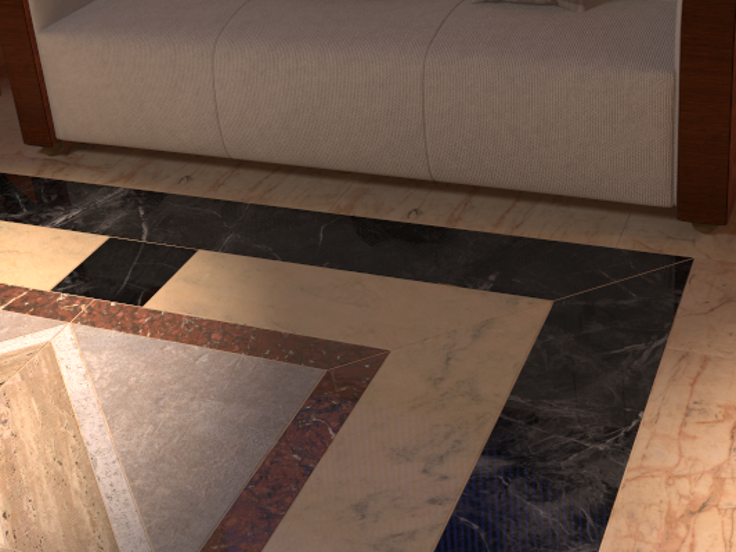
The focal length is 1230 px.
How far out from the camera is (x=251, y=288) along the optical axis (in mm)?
2576

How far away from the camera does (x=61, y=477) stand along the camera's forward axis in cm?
210

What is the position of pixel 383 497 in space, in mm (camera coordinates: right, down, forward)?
(23, 348, 2001)

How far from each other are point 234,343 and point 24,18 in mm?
1144

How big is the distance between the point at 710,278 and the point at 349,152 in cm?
84

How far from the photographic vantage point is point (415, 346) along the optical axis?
2.35m

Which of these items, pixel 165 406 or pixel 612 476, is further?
pixel 165 406

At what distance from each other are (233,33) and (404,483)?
4.17 feet

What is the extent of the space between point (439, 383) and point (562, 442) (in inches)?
10.3

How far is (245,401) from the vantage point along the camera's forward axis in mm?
2242

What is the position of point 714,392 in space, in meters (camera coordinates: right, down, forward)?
(0.59, 0.19, 2.17)

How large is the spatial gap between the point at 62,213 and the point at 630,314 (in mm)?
1372

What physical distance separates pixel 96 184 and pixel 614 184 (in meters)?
1.29

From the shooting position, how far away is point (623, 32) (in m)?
2.59

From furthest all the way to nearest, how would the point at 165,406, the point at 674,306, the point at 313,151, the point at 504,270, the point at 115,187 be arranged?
the point at 115,187, the point at 313,151, the point at 504,270, the point at 674,306, the point at 165,406

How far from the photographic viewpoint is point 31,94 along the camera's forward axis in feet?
10.2

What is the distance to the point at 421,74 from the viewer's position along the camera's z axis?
8.70 ft

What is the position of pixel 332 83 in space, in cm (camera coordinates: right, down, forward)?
(-8, -43, 274)

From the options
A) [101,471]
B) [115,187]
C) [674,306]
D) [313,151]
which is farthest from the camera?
[115,187]

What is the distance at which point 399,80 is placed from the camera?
2.67 m

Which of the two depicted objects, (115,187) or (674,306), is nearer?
(674,306)

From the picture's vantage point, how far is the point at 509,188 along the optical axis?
8.95 feet

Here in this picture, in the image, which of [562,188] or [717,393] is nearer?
[717,393]
